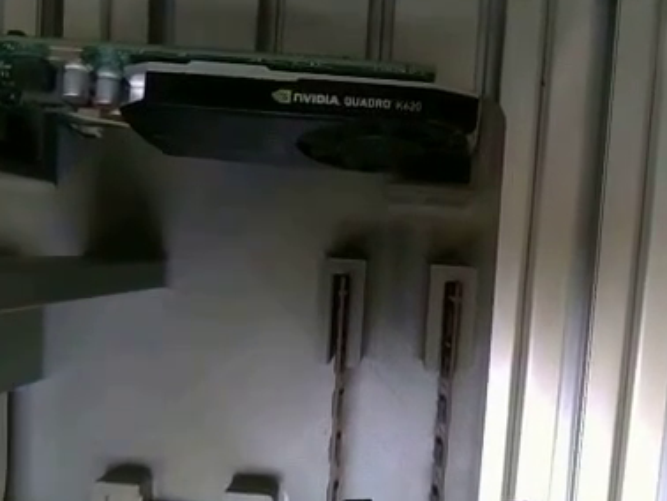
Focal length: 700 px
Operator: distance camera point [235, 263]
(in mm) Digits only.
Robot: 249
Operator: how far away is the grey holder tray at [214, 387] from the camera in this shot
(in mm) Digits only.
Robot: 250
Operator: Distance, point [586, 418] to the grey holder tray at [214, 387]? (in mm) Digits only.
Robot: 135
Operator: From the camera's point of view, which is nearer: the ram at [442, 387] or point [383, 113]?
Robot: point [383, 113]
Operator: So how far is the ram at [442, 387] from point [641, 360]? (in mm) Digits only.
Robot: 73
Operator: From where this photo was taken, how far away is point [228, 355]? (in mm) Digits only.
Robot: 249
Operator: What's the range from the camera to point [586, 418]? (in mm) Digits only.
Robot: 242
